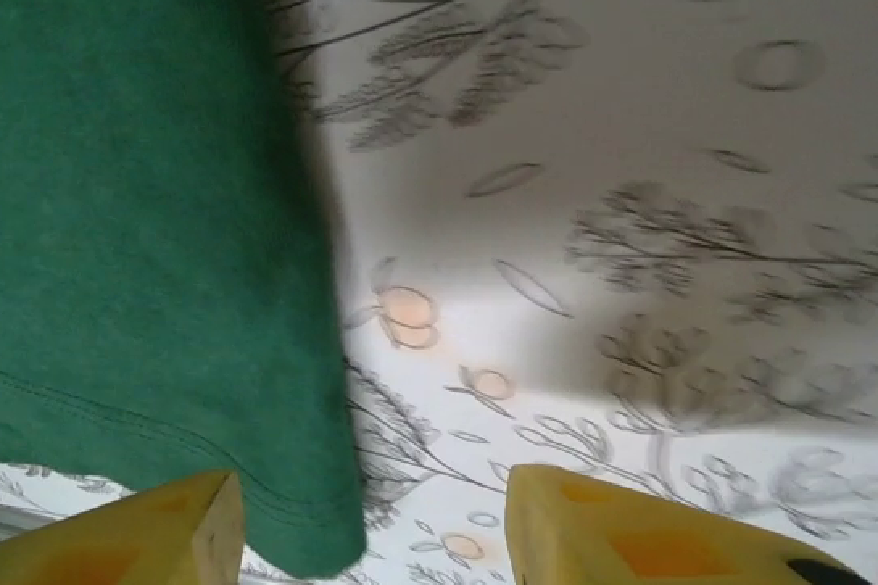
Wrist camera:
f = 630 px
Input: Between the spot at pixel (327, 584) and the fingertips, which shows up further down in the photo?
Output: In the photo, the spot at pixel (327, 584) appears further down.
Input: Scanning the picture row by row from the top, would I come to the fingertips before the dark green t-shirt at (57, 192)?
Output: No.
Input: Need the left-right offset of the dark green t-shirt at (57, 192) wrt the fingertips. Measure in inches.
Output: Maybe 2 inches to the left.
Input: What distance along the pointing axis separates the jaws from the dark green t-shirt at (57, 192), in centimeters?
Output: Approx. 4 centimeters.
